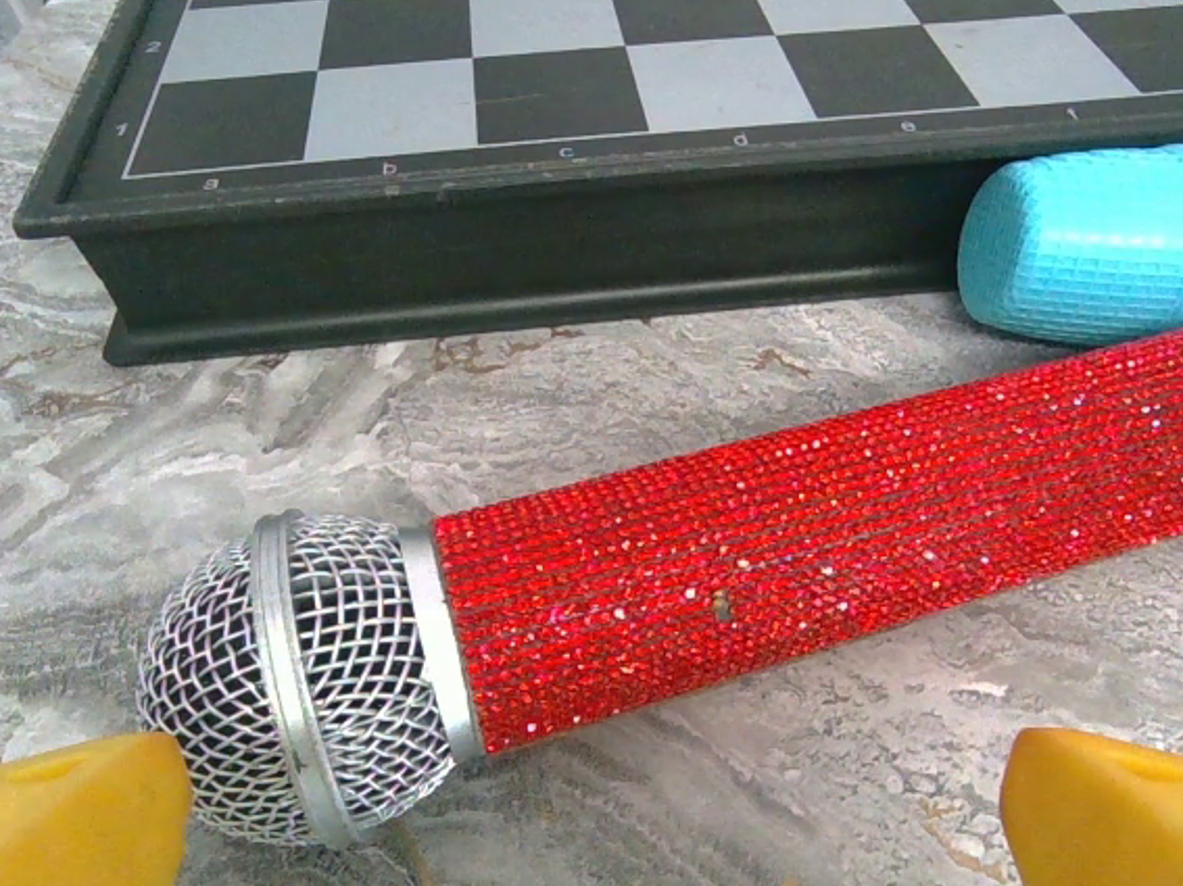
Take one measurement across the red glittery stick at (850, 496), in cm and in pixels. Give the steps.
Physical size ≈ 3.6 cm
Edge pixels: (831, 420), (885, 628)
Size in pixels = √((885 - 831)² + (628 - 420)²) = 215 px
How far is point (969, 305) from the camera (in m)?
0.195
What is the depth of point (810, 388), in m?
0.196
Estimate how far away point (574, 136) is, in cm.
18.9
